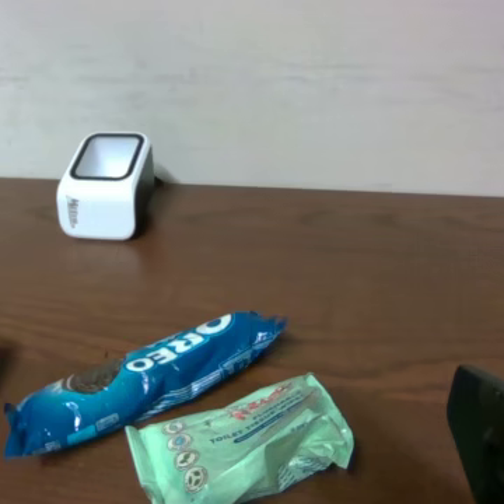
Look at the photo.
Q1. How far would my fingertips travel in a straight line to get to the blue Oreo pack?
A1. 19.6 cm

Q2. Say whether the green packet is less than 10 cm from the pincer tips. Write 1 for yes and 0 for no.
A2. 0

